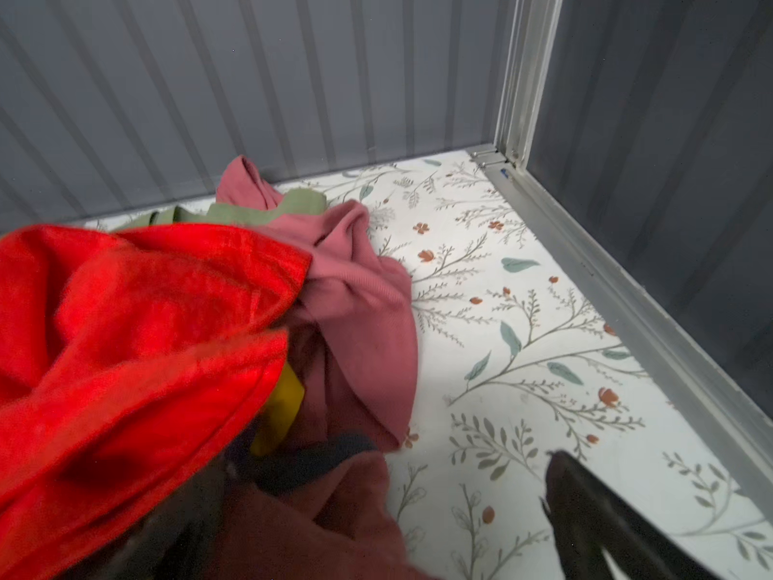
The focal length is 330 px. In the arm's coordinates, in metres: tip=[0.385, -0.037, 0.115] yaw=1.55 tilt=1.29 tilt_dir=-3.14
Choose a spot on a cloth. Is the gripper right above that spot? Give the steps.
Cloth: at (296, 524)
Going straight down, the gripper lands at: (396, 548)
Error right in the image: about -0.037 m
Error up in the image: about -0.001 m
Image right, in the arm's axes = (cos(yaw), sin(yaw)) = (cos(1.55), sin(1.55)) = (0.021, 1.000)
Image up, in the arm's axes = (-sin(yaw), cos(yaw)) = (-1.000, 0.021)
Move = error right * image right + error up * image up = -0.037 * (0.021, 1.000) + (-0.001) * (-1.000, 0.021) = (0.000, -0.037) m
Target = tip + move = (0.385, -0.037) + (0.000, -0.037) = (0.385, -0.074) m
Length of the move = sqrt(0.000^2 + (-0.037)^2) = 0.037 m
Lined up (within 0.02 m)? 0.037 >= 0.02, so no
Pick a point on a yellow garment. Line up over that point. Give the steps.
Yellow garment: at (280, 409)
Going straight down, the gripper lands at: (396, 548)
Error right in the image: about -0.058 m
Error up in the image: about 0.050 m
Image right, in the arm's axes = (cos(yaw), sin(yaw)) = (cos(1.55), sin(1.55)) = (0.021, 1.000)
Image up, in the arm's axes = (-sin(yaw), cos(yaw)) = (-1.000, 0.021)
Move = error right * image right + error up * image up = -0.058 * (0.021, 1.000) + 0.050 * (-1.000, 0.021) = (-0.051, -0.057) m
Target = tip + move = (0.385, -0.037) + (-0.051, -0.057) = (0.334, -0.094) m
Length of the move = sqrt((-0.051)^2 + (-0.057)^2) = 0.076 m
Lined up to begin with (within 0.02 m)? 0.076 >= 0.02, so no
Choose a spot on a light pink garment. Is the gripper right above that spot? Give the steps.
Light pink garment: at (348, 320)
Going straight down, the gripper lands at: (396, 548)
Error right in the image: about -0.025 m
Error up in the image: about 0.102 m
Image right, in the arm's axes = (cos(yaw), sin(yaw)) = (cos(1.55), sin(1.55)) = (0.021, 1.000)
Image up, in the arm's axes = (-sin(yaw), cos(yaw)) = (-1.000, 0.021)
Move = error right * image right + error up * image up = -0.025 * (0.021, 1.000) + 0.102 * (-1.000, 0.021) = (-0.103, -0.023) m
Target = tip + move = (0.385, -0.037) + (-0.103, -0.023) = (0.282, -0.060) m
Length of the move = sqrt((-0.103)^2 + (-0.023)^2) = 0.106 m
Lined up (within 0.02 m)? 0.106 >= 0.02, so no
